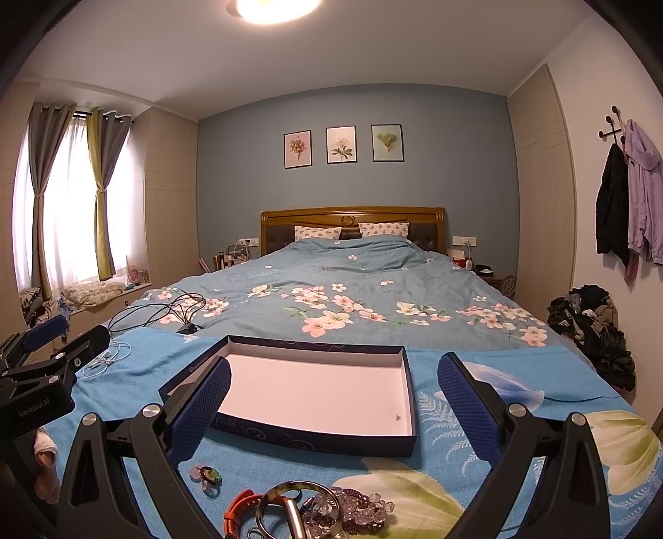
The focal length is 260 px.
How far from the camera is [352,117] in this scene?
6.969ft

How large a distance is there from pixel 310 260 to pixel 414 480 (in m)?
1.54

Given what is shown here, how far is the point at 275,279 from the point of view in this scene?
1.13 m

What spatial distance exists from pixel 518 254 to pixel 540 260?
426mm

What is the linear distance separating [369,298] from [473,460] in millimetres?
823

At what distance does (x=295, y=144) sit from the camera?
230.4 centimetres

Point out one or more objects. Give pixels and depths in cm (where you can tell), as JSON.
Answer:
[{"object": "orange band", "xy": [235, 512]}, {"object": "clear-and-purple beaded bracelet", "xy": [356, 508]}, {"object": "metal bangle", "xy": [296, 503]}, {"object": "shallow dark-blue box", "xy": [314, 437], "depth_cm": 20.9}]

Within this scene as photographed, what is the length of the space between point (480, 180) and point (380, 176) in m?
1.01

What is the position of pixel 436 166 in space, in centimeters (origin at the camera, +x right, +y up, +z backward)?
(99.5, 114.8, -209.4)

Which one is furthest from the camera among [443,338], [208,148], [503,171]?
[208,148]

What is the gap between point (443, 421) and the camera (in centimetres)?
24.2

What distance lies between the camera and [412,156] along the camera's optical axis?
211.8 cm

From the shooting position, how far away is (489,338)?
1.934 feet

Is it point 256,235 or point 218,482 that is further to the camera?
point 256,235

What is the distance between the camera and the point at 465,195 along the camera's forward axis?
2.10 metres

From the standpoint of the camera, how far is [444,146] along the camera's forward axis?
202.1 centimetres

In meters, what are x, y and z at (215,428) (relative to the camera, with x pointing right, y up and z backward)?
(-0.132, -0.159, -0.234)

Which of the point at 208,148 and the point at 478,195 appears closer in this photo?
the point at 478,195
